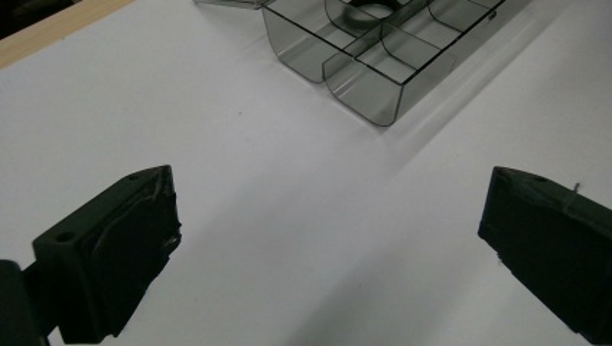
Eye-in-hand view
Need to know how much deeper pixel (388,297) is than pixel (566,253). Something like 8.7 cm.
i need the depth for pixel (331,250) It's 17.0 cm away.
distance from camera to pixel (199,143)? The depth is 21.5 cm.
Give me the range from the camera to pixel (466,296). Around 15.2 cm.
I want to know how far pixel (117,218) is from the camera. Looks like 6.6 cm.
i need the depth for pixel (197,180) The camera is 19.9 cm from pixel (197,180).
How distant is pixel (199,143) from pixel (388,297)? Just about 15.3 cm.
